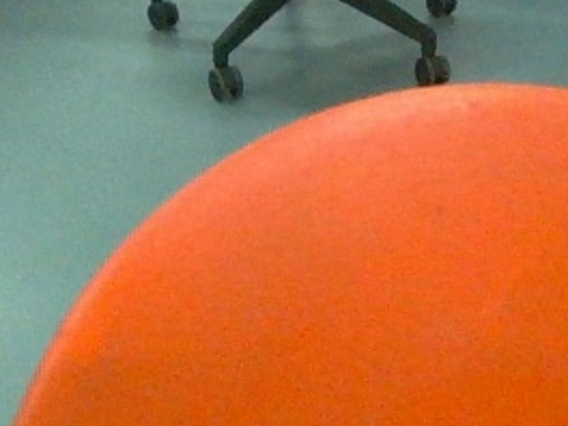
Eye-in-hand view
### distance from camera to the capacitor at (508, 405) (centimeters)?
7.3

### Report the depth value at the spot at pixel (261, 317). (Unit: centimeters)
8.1

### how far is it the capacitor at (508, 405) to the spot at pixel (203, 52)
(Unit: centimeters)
167.2

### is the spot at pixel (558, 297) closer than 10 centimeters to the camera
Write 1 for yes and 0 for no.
1

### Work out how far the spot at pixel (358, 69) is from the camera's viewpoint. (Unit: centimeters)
162.4

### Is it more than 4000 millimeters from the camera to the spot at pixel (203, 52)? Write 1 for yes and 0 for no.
0

